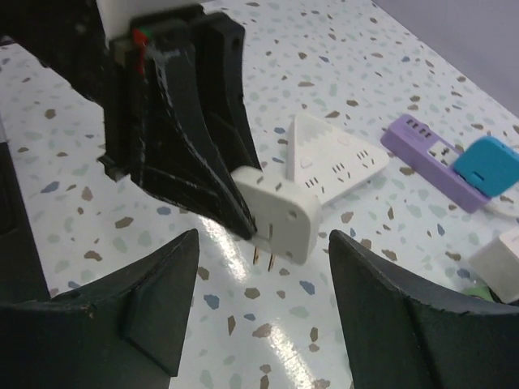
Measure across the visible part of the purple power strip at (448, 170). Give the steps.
True span ≈ 15.6 cm
Edges: (391, 124), (488, 202)
Apparent span = √((488 - 391)² + (202 - 124)²) = 124 px
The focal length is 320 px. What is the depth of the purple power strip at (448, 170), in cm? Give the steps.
Distance = focal length · true span / apparent span = 320 · 15.6 / 124 = 40.3 cm
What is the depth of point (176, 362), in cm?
11.4
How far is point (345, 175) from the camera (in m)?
0.385
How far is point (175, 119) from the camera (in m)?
0.154
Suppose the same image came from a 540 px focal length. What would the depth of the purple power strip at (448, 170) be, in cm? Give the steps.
Distance = focal length · true span / apparent span = 540 · 15.6 / 124 = 67.9 cm
